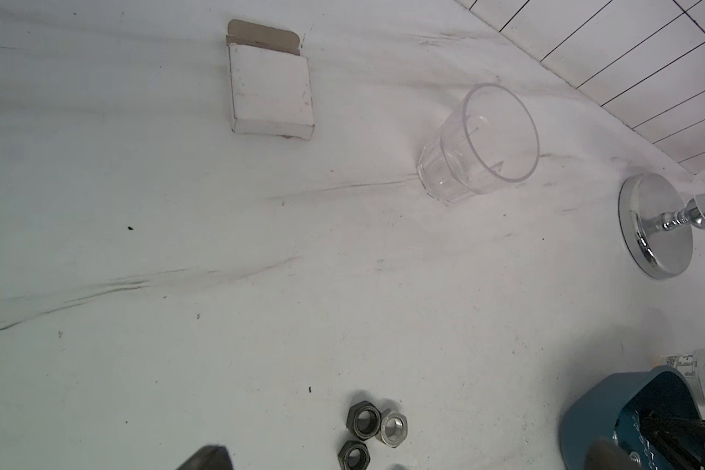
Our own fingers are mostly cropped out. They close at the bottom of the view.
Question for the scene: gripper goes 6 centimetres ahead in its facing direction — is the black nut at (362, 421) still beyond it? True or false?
True.
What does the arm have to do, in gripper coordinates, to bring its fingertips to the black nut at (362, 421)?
Left 2.4 centimetres; down 16.2 centimetres; forward 14.4 centimetres.
